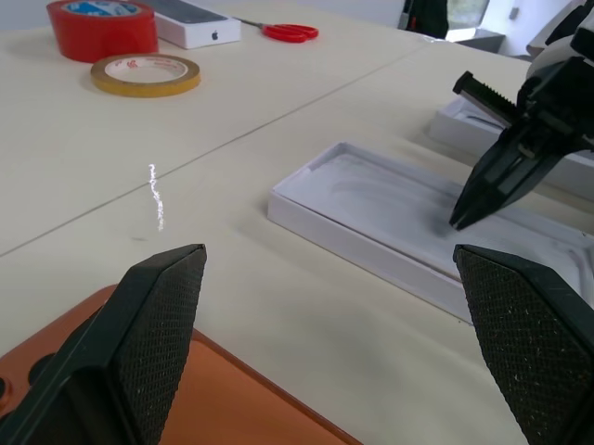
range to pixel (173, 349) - 0.078 meters.
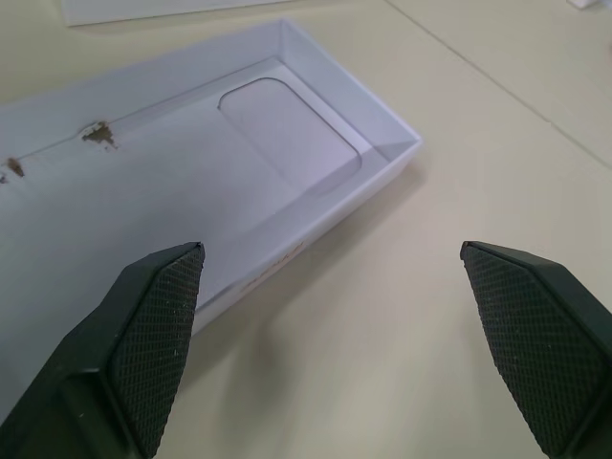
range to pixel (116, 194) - 0.164 meters.
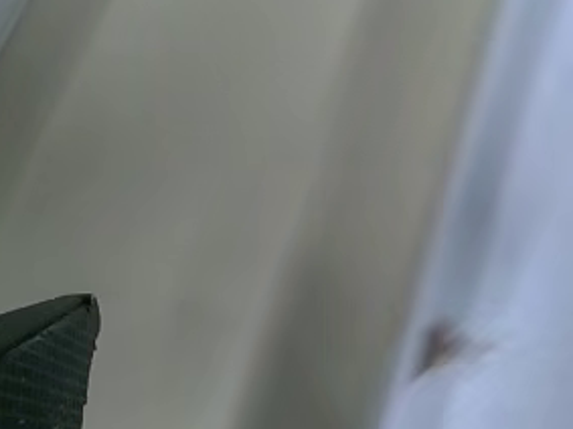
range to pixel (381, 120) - 0.161 meters.
